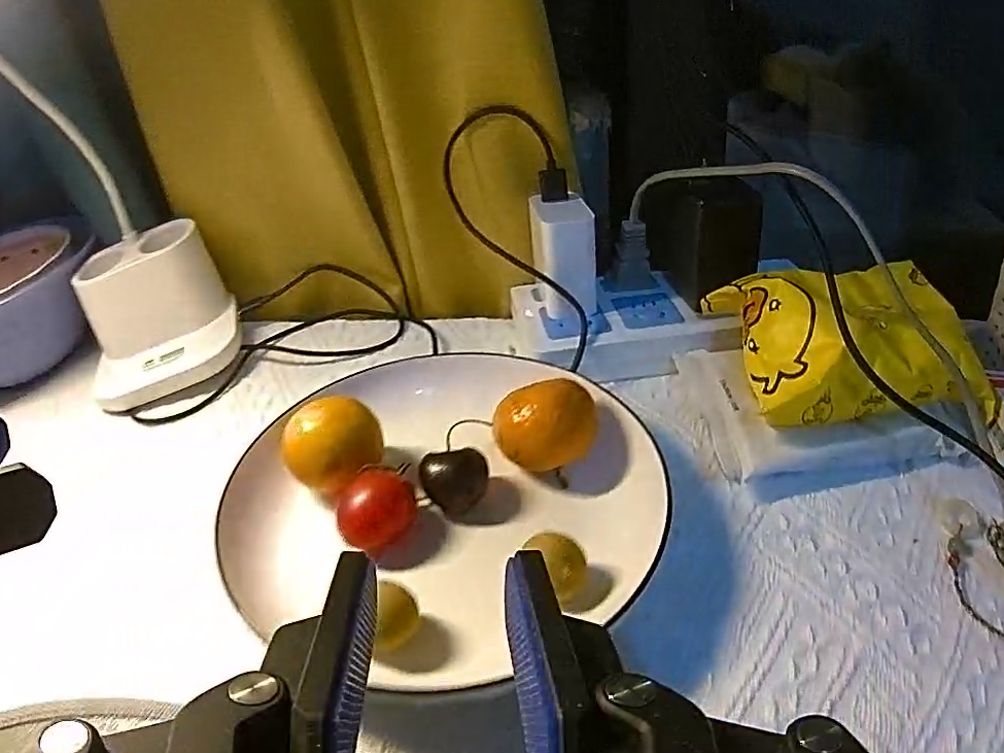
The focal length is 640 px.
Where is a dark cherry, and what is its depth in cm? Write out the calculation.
Position in the image: (453, 478)
Edges: (418, 483), (488, 483)
Size in the image = 488 - 418 = 70 px
Physical size ≈ 2.8 cm
Depth = focal length × physical size / size in the image = 640 × 2.8 / 70 = 25.6 cm
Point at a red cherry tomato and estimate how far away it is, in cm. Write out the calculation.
Position in the image: (378, 511)
Edges: (345, 542), (407, 480)
Size in the image = √((407 - 345)² + (542 - 480)²) = 88 px
Physical size ≈ 3.4 cm
Depth = focal length × physical size / size in the image = 640 × 3.4 / 88 = 24.7 cm
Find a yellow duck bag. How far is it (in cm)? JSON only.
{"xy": [812, 368], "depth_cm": 23.3}
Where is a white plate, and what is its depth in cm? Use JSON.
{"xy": [612, 439], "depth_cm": 26.3}
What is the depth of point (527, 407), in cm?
25.4
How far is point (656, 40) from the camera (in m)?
0.31
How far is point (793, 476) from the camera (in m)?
0.25
